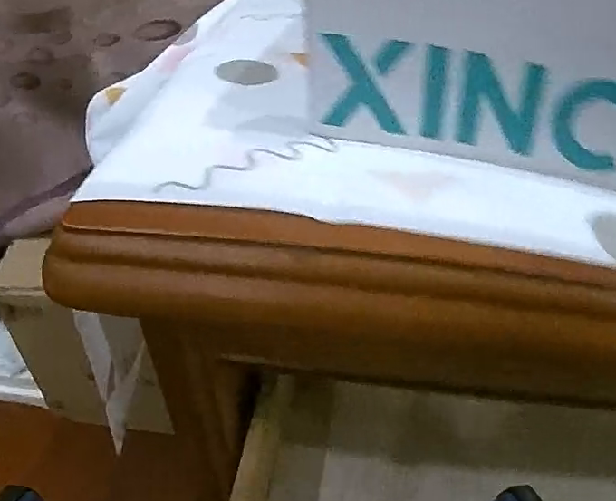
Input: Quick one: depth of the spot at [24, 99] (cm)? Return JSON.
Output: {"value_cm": 57.2}
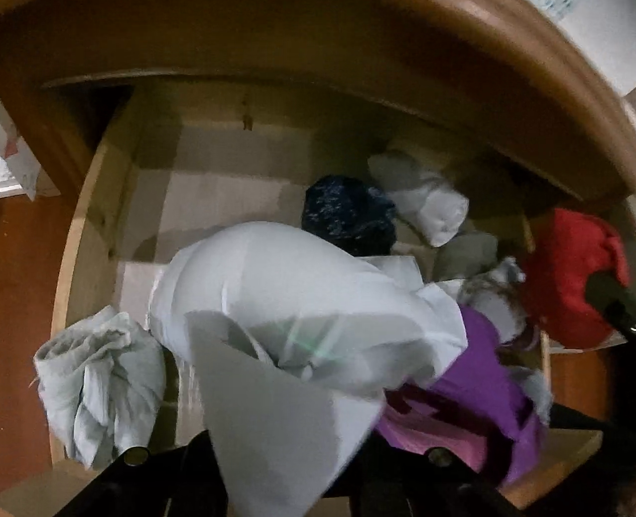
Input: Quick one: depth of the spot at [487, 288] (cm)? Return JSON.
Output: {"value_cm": 20.8}
